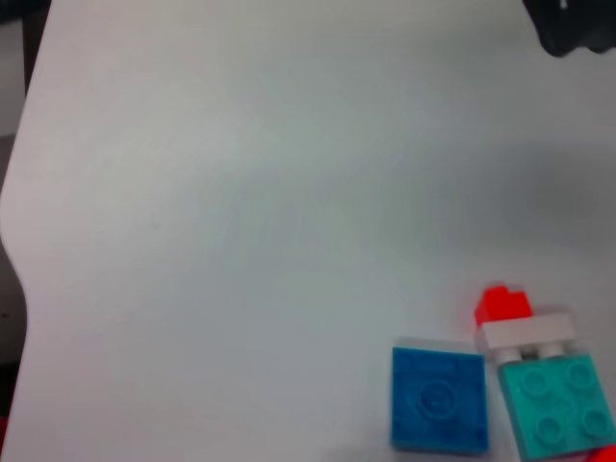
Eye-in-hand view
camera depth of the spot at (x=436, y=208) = 248 mm
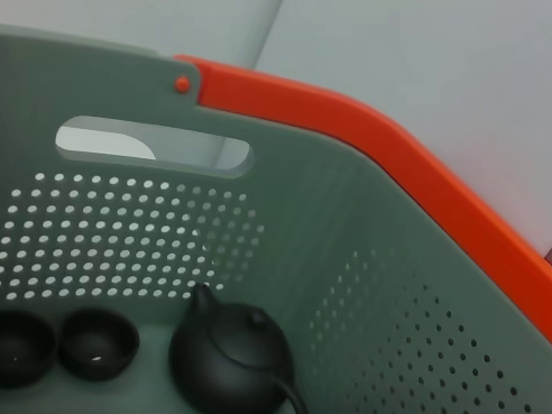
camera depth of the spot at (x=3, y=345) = 374 mm
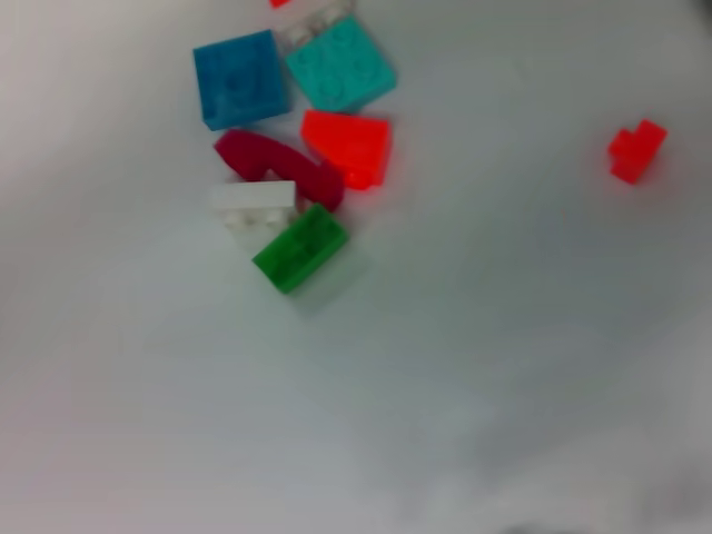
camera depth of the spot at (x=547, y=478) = 219 mm
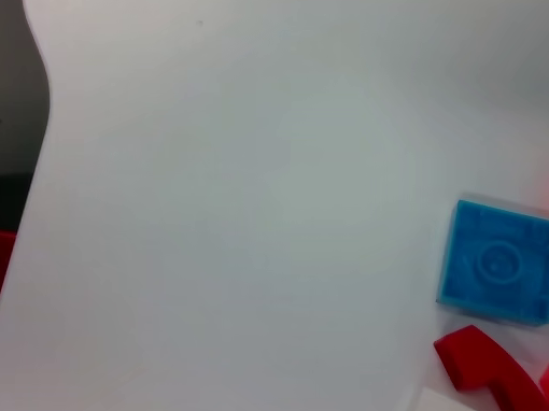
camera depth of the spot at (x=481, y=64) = 231 mm
